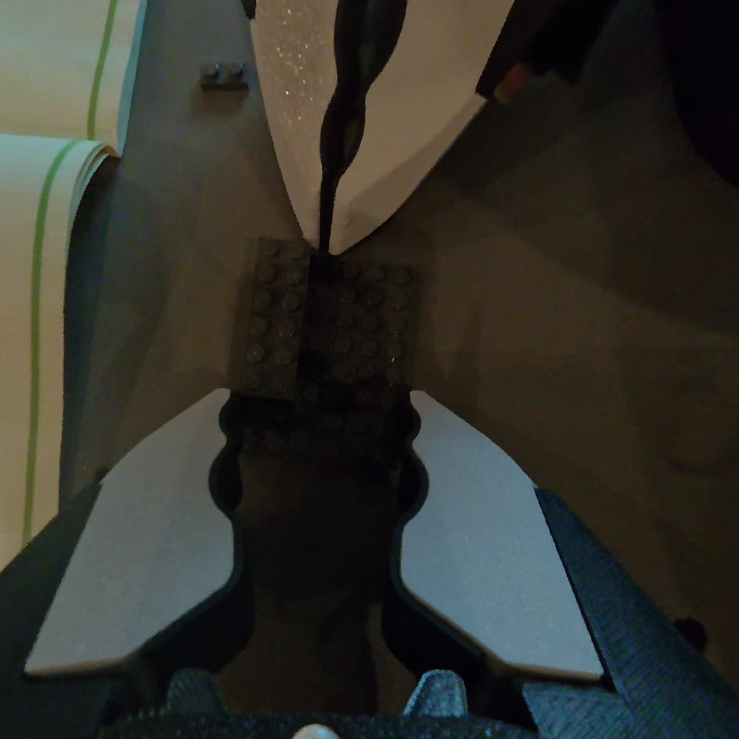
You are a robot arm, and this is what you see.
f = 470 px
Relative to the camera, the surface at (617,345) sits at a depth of 16.2 centimeters.
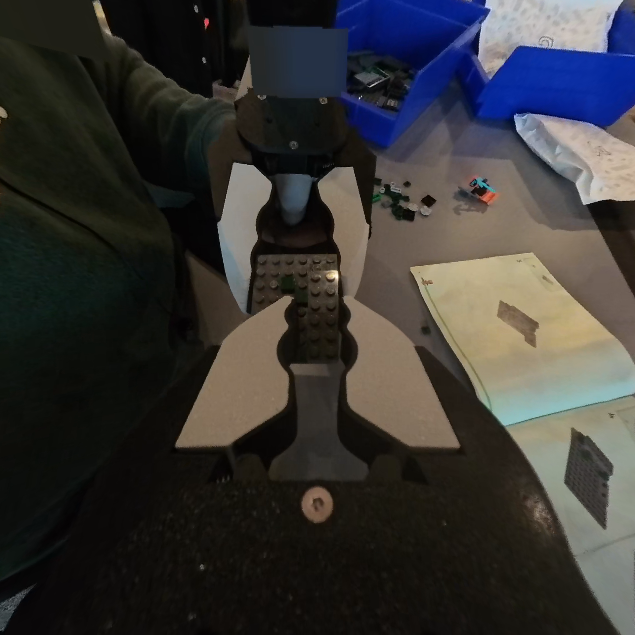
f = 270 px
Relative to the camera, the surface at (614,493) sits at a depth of 23.5 centimeters.
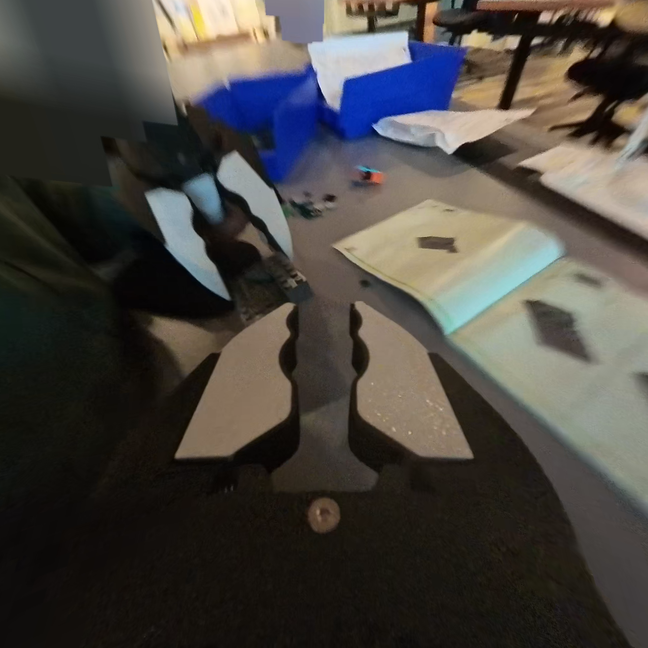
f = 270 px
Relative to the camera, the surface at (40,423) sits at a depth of 16.6 centimeters.
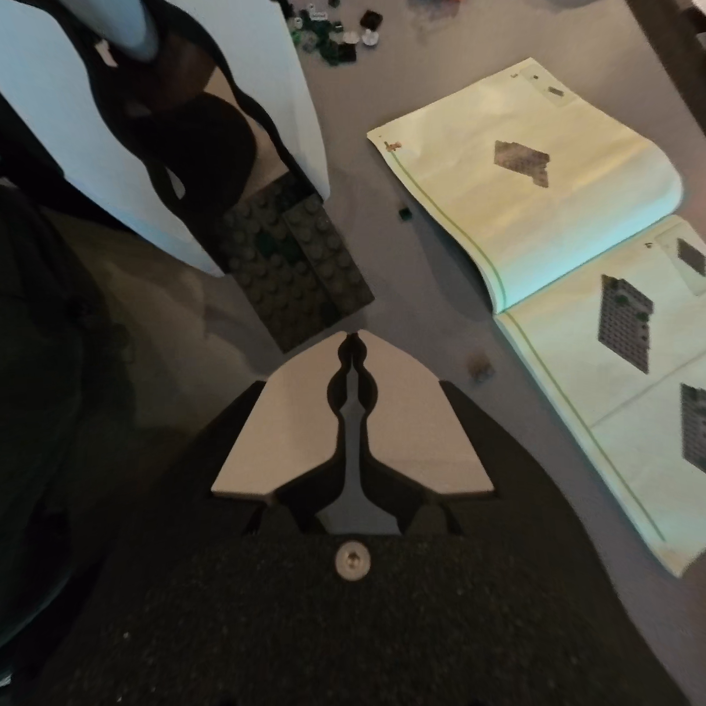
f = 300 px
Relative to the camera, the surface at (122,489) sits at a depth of 19.9 centimeters.
